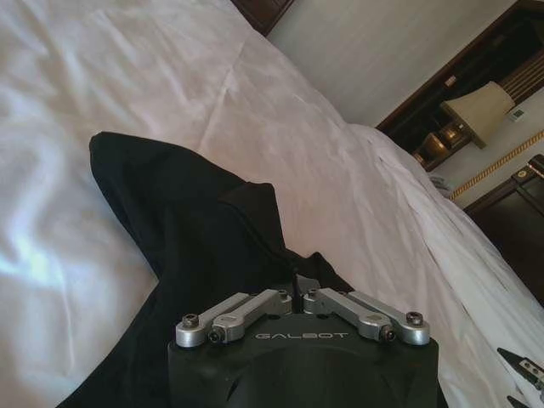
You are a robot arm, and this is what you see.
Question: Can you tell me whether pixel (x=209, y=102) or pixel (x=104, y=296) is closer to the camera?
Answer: It looks like pixel (x=104, y=296) is nearer.

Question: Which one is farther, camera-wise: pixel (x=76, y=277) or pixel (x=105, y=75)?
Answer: Pixel (x=105, y=75) is further away.

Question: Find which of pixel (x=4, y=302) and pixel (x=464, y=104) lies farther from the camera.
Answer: Pixel (x=464, y=104) is further.

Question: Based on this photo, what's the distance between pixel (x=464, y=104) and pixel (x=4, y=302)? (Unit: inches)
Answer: Roughly 102.1in.

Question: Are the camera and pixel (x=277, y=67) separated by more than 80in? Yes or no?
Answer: no

